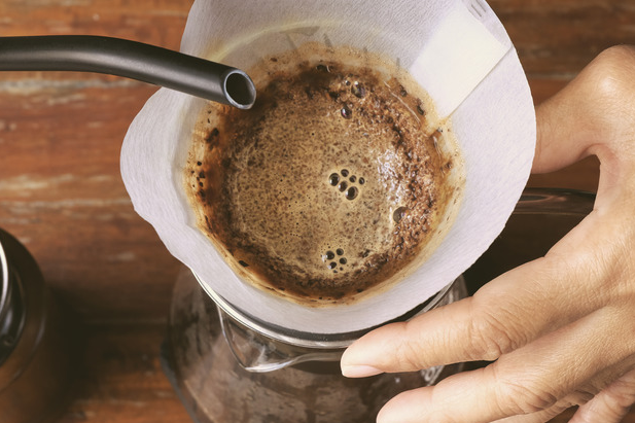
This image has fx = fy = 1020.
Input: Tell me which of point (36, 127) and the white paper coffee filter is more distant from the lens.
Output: Point (36, 127) is the more distant one.
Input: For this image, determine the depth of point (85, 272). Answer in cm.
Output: It's roughly 43.5 centimeters from the lens.
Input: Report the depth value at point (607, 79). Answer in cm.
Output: Its depth is about 30.5 centimeters.
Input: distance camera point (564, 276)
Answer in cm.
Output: Approximately 28.0 centimeters.
